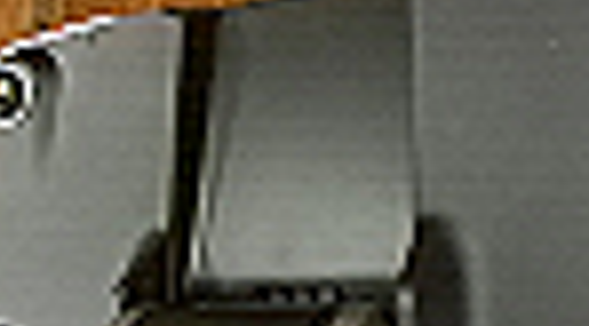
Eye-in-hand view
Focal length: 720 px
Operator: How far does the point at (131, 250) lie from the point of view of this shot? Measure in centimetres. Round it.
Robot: ~54cm
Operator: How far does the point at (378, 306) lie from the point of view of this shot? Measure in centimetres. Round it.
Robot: ~39cm
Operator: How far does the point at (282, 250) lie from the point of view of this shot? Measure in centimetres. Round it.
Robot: ~51cm
